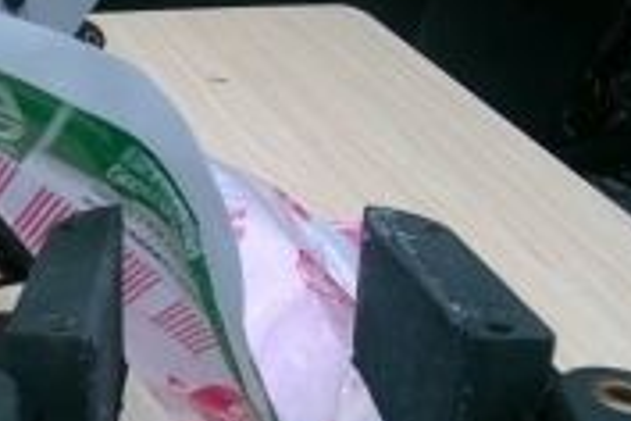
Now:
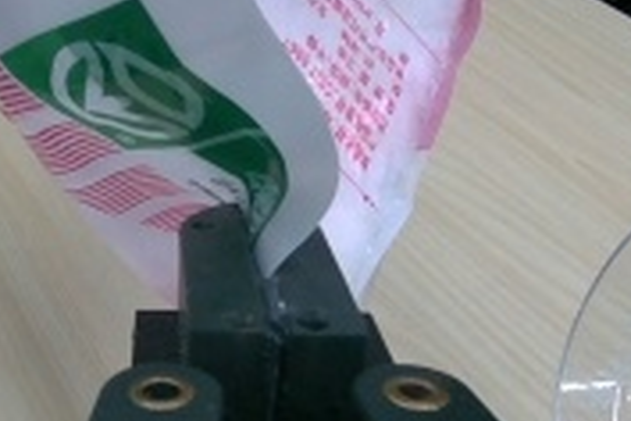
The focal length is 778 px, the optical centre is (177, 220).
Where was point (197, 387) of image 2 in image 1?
on the gripper
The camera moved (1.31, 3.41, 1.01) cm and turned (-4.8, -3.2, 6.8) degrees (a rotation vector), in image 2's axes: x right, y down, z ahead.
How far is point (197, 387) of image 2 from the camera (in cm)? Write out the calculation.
In image 1: it moves with the camera, so can't triangulate
Depth ≈ 7.3 cm
